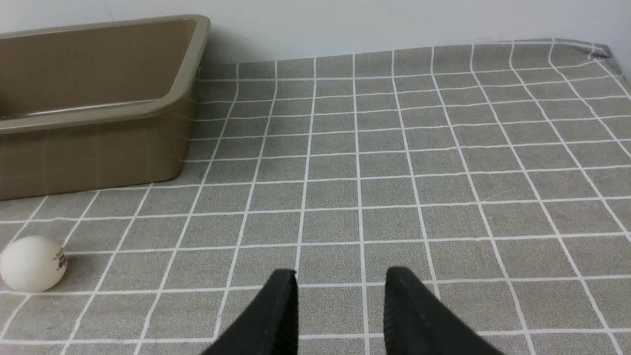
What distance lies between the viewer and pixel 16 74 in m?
0.510

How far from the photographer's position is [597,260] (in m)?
0.316

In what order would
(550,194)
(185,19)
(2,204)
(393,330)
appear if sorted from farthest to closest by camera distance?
(185,19) > (2,204) > (550,194) > (393,330)

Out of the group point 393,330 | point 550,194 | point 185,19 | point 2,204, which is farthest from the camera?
point 185,19

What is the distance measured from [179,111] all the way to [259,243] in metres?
0.144

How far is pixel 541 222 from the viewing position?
13.80 inches

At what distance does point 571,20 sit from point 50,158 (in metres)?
0.578

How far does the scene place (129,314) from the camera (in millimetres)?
312

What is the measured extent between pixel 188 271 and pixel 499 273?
227 mm

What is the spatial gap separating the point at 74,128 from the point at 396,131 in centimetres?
29.8

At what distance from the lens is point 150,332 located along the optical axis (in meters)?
0.300

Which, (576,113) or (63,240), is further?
(576,113)

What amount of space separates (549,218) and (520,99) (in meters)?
0.195

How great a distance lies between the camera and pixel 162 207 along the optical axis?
1.326ft

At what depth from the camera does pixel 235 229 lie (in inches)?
14.70

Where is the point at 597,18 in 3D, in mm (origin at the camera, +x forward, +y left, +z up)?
(532, -323, 199)

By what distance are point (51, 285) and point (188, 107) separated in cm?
20.1

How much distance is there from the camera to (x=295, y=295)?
0.106m

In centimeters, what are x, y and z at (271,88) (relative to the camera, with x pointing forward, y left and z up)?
(57.4, 6.9, 12.5)

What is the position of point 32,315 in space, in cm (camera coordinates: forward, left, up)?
(31.7, 20.7, -9.2)

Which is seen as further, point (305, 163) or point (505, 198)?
point (305, 163)

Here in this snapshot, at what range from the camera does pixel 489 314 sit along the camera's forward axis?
0.948 ft
